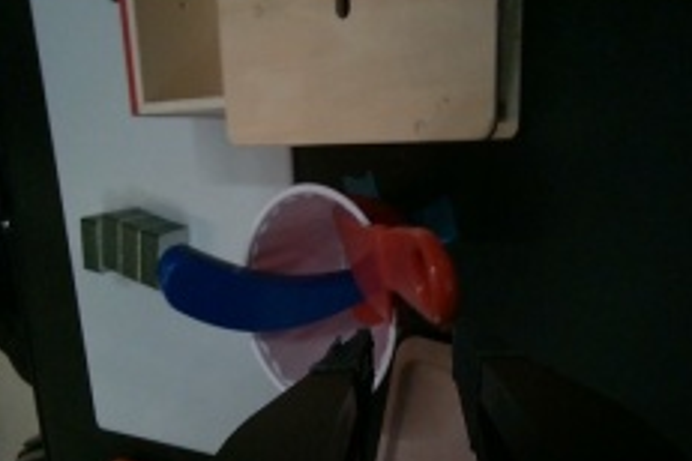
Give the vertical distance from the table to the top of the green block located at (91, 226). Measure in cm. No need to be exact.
4 cm
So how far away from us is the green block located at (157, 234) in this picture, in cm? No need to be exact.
39 cm
